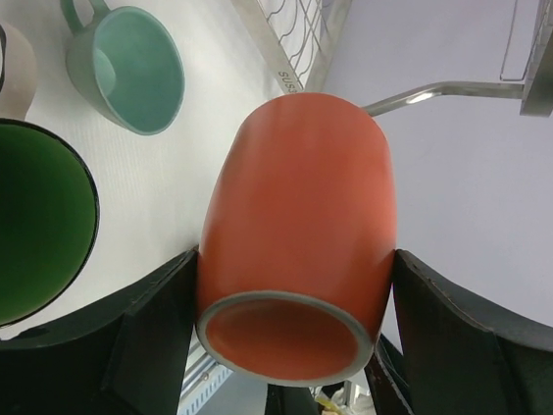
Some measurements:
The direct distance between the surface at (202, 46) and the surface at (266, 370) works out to 0.39 m.
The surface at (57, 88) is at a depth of 0.30 m.
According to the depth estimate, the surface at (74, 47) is 0.28 m from the camera.
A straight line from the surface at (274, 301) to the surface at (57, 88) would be 0.28 m long.
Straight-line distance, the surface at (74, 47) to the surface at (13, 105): 0.12 m.
